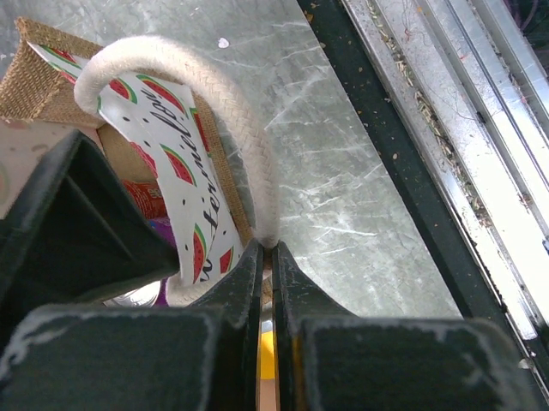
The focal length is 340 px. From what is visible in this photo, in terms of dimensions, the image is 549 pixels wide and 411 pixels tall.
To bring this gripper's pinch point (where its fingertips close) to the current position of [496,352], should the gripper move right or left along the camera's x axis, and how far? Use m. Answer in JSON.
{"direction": "right", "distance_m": 0.021}

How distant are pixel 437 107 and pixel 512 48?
0.195ft

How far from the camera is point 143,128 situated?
0.19 meters

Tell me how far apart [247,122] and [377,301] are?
8.99 inches

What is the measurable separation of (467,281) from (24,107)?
342 millimetres

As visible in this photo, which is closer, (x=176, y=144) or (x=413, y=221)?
(x=176, y=144)

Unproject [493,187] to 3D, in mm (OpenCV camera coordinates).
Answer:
(161, -15, 244)

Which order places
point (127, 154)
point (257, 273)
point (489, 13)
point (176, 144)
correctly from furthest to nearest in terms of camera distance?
point (127, 154) > point (489, 13) > point (176, 144) > point (257, 273)

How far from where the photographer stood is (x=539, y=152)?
0.762 feet

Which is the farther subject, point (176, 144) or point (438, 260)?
point (438, 260)

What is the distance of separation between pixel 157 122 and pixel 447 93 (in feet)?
0.68

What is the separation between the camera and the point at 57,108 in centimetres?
22.5

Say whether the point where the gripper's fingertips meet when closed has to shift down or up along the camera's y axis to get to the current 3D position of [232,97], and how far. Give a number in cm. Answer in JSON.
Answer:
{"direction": "up", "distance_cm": 5.1}

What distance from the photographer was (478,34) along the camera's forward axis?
0.777 ft

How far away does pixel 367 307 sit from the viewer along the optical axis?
0.922 feet

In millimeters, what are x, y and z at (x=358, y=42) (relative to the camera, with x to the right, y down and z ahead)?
(72, -139, 279)

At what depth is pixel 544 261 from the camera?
238 mm

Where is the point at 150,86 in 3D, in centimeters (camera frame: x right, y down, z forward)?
(-8.9, -8.8, 24.2)

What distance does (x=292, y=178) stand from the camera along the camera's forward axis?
0.956 ft

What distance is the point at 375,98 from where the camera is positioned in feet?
0.92

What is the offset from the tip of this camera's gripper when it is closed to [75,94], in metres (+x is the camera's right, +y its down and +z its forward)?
(-0.093, -0.071, 0.004)

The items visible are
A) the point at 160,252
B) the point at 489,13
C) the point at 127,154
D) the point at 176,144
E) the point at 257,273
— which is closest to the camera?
the point at 257,273

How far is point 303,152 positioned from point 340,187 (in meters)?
0.04

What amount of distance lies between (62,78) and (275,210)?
0.584 ft

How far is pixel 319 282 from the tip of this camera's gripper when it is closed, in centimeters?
15.5

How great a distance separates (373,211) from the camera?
273mm
